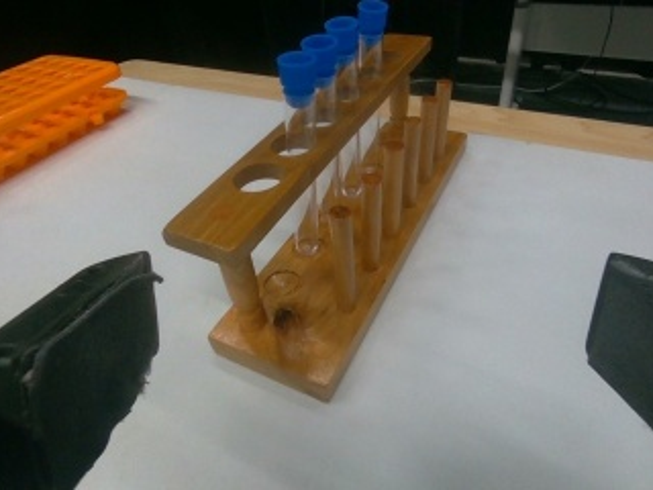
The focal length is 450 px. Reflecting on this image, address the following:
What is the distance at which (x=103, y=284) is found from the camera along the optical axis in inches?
2.85

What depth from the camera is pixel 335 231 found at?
18.9 centimetres

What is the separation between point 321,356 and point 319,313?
1.01 inches

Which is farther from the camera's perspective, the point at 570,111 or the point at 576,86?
the point at 576,86

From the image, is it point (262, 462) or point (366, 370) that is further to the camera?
point (366, 370)

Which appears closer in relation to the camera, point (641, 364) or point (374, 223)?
point (641, 364)

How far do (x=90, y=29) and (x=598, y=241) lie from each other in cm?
156.4

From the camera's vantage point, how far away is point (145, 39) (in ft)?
5.067

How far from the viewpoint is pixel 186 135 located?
42.0cm

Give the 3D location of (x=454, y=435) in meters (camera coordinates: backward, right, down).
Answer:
(-0.186, 0.054, 0.080)

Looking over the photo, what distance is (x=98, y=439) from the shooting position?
70mm

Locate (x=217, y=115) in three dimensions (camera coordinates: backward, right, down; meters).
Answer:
(-0.448, -0.110, -0.131)

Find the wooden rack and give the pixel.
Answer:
(303, 192)

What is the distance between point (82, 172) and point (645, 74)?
6.946ft

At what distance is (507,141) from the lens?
35.7 centimetres

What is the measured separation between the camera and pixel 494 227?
0.281m

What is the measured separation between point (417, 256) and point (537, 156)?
0.480 ft

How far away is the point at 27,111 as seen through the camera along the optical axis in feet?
1.265
